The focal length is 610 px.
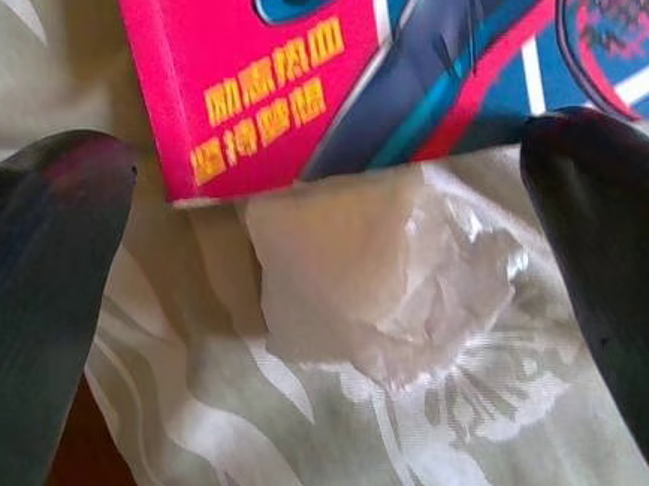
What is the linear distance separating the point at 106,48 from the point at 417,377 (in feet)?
0.298

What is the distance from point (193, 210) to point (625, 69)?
0.291 ft

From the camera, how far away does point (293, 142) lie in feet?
0.342

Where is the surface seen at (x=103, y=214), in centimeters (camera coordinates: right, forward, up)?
(-3.2, 8.7, 0.4)

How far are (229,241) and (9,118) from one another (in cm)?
5.3

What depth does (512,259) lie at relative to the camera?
11.3cm

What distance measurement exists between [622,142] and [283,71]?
0.055 metres

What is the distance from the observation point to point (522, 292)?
0.121 metres

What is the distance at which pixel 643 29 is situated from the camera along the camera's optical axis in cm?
9.4

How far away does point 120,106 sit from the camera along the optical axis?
12.4cm

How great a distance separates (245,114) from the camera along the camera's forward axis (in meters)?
0.104

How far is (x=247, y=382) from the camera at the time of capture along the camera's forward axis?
0.149 meters

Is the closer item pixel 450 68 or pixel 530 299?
pixel 450 68

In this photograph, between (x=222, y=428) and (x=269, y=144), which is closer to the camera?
(x=269, y=144)

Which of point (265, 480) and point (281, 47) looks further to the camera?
point (265, 480)

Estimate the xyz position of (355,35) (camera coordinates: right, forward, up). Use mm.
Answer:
(5, 99, 35)

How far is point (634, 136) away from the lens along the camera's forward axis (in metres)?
0.083

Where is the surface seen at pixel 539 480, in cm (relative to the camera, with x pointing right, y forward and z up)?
(5.1, 14.8, -5.6)

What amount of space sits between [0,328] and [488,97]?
0.256 feet

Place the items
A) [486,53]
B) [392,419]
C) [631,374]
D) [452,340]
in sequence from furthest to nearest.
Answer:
[392,419]
[452,340]
[486,53]
[631,374]

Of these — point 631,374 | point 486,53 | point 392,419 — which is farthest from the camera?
point 392,419

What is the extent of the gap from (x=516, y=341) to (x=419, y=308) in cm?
3.0

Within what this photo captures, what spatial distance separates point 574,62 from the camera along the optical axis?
9.6cm
